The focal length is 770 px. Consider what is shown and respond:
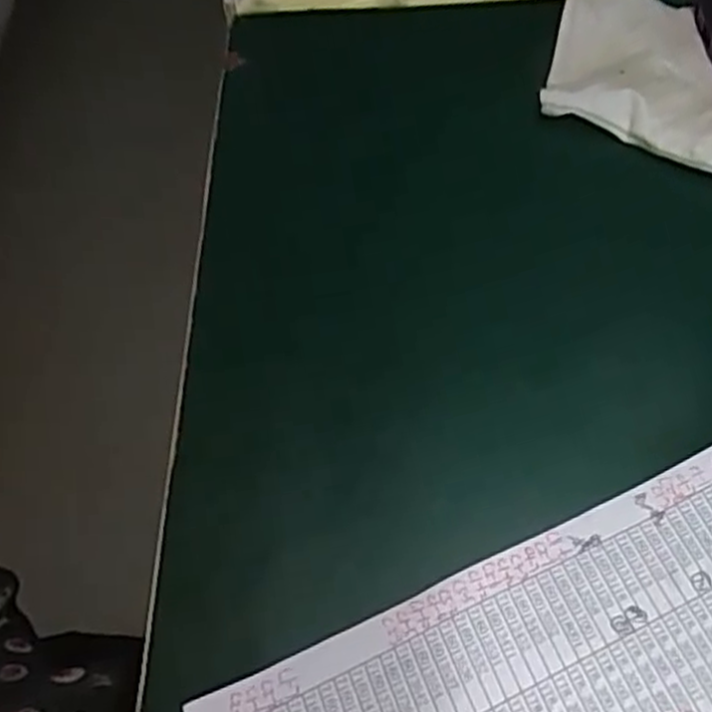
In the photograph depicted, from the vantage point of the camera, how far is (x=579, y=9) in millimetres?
363

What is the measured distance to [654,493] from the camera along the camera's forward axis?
24.6 centimetres

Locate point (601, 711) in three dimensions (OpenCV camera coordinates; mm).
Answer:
(70, 99, 218)

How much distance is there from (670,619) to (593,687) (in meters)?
0.031

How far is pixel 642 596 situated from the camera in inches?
9.12

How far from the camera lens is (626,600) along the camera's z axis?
0.760ft

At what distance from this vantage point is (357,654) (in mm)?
235

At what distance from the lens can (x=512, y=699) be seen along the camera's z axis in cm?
22.2

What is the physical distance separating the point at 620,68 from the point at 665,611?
0.783 feet

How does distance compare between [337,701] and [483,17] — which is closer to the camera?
[337,701]

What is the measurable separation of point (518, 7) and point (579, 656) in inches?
12.26

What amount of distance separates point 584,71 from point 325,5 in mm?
144

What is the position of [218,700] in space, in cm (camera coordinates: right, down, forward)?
(-3.6, 9.5, 23.0)

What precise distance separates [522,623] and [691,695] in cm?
5.1

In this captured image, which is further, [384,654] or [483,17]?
[483,17]

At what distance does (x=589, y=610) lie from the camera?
23.1cm

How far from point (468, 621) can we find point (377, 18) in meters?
0.308

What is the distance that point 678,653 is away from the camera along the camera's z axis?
0.222 metres

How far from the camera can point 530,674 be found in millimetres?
225

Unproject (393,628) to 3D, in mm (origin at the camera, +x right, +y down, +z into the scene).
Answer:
(13, 80, 237)
